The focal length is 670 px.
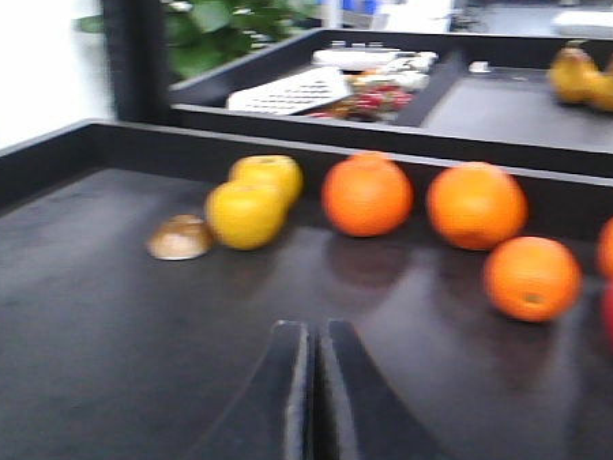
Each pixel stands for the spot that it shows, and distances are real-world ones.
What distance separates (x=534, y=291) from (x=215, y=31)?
1.895 meters

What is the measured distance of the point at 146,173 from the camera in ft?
3.173

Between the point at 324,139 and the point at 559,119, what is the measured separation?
437 mm

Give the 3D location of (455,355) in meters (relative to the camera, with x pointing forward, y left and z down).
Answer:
(0.569, -0.125, 0.106)

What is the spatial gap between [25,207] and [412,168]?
1.595 ft

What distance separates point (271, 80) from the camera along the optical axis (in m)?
1.417

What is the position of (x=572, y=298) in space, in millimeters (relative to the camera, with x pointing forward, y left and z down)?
(607, -238, 62)

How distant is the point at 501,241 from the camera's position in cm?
72.8

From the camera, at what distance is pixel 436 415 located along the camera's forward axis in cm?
50.4

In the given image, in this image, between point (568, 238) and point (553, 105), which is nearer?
point (568, 238)

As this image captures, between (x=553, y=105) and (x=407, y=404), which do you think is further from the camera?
(x=553, y=105)

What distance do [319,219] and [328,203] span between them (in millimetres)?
60

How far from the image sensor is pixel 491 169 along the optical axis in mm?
713

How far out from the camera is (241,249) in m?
0.741

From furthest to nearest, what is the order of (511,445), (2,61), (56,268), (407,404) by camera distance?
(2,61), (56,268), (407,404), (511,445)

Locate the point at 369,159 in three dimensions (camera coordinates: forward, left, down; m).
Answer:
(0.755, -0.071, -0.078)

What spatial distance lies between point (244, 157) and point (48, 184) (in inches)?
10.59

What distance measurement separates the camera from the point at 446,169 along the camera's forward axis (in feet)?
2.551

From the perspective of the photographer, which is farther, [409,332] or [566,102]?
[566,102]

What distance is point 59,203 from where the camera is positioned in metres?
0.872

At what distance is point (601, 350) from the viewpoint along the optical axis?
0.573m

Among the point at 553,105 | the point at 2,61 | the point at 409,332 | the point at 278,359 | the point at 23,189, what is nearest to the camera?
the point at 278,359

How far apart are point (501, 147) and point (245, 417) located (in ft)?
2.654
